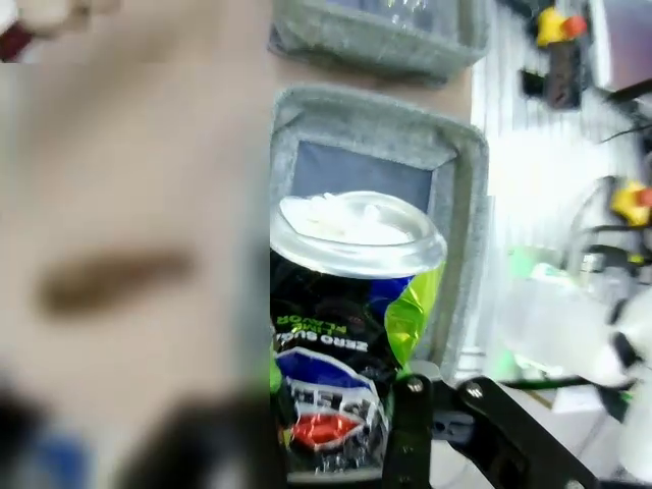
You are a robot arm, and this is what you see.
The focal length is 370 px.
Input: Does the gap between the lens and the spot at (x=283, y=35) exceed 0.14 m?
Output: yep
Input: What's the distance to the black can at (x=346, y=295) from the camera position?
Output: around 0.101 m
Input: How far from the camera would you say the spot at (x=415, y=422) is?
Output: around 0.089 m
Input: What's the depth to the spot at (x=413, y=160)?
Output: around 0.398 m
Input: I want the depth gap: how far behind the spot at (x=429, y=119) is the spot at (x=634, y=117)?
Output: around 0.248 m
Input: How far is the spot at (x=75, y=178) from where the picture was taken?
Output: around 0.364 m
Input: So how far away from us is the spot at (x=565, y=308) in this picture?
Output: around 0.451 m
